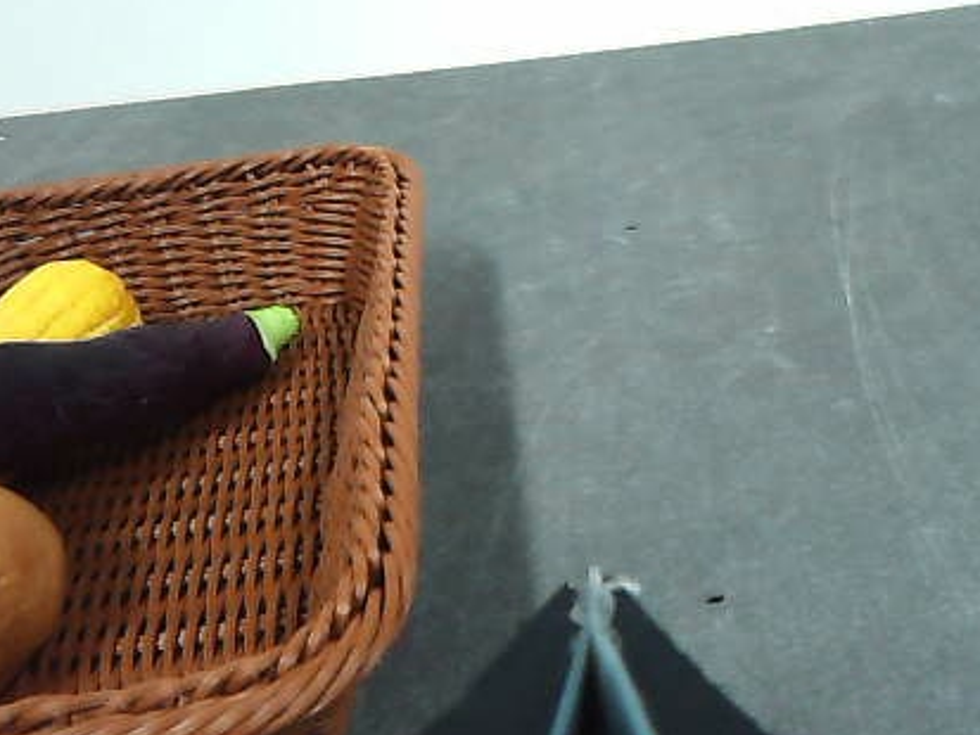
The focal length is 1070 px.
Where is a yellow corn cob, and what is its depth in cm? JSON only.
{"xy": [70, 299], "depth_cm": 35.1}
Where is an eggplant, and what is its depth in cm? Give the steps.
Pixel: (5, 406)
Opposite edges: (54, 343), (67, 456)
Apparent size = sqrt((67 - 54)^2 + (456 - 343)^2) = 114 px
True size ≈ 3.2 cm
Distance from the camera = focal length * true size / apparent size = 1070 * 3.2 / 114 = 30.0 cm
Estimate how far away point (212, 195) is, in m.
0.410
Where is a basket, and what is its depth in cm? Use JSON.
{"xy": [243, 546], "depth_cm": 30.9}
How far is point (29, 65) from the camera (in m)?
0.671
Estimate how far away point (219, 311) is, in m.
0.424
